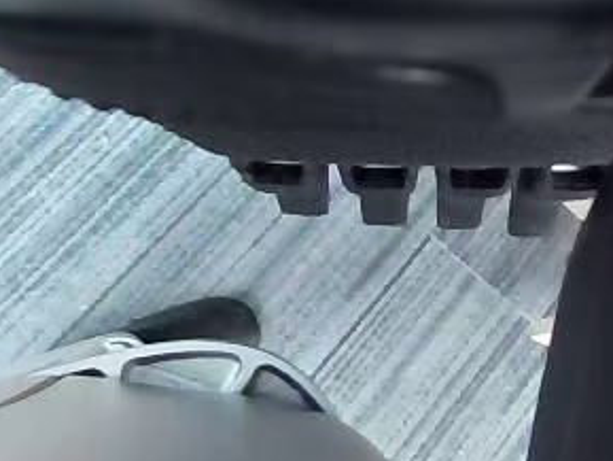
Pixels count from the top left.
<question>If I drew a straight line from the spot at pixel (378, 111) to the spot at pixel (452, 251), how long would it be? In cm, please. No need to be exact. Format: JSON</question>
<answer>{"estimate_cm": 55}</answer>
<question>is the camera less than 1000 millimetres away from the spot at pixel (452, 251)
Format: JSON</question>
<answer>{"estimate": true}</answer>
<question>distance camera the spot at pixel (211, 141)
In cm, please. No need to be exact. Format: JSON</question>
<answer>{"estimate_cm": 9}</answer>
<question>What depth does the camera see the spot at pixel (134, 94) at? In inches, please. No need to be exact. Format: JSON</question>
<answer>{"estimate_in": 3}</answer>
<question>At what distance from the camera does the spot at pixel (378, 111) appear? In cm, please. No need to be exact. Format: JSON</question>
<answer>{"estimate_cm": 6}</answer>
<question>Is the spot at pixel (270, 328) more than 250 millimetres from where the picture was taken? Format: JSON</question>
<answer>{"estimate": true}</answer>
